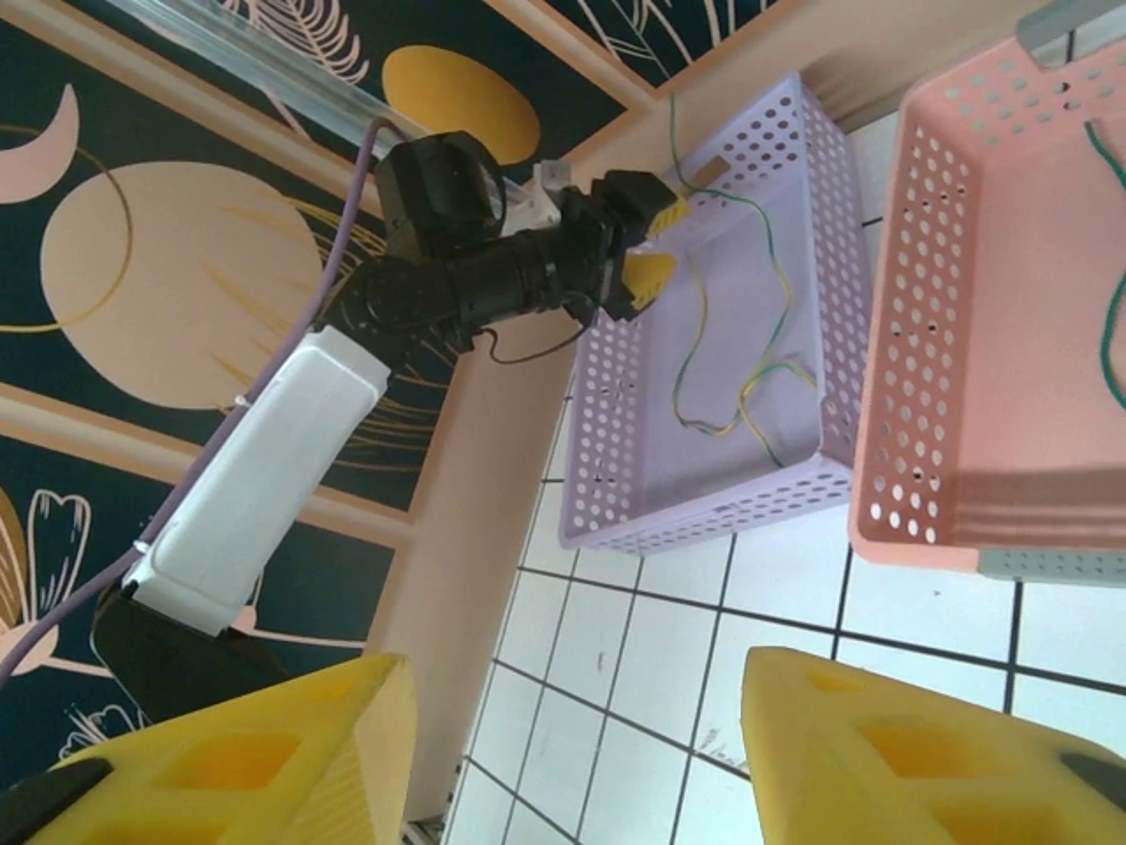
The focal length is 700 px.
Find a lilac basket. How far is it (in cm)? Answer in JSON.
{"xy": [655, 484], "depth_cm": 61.6}
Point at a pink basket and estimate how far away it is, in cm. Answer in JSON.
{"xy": [991, 458], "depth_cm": 38.1}
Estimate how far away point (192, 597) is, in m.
0.372
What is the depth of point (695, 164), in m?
0.618
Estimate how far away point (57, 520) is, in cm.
61.8
